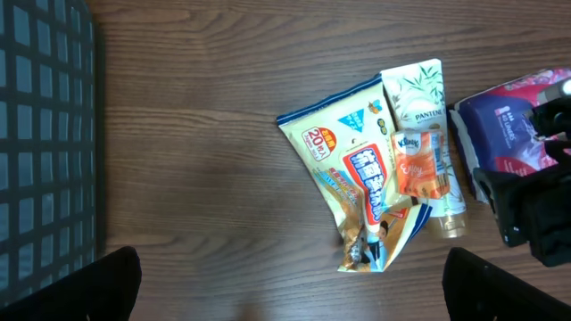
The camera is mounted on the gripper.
> If the gripper moved left, as seen from its wrist camera, would that carry it toward the snack pouch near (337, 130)? Format: JSON
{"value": "no"}
> Would shifting the gripper slightly rightward, as seen by the camera, bring it nearer to the orange packet near (417, 145)? Format: JSON
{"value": "yes"}
> If the gripper and the snack pouch were listed in the camera's left-to-right order, would the snack pouch come last? Format: JSON
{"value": "yes"}
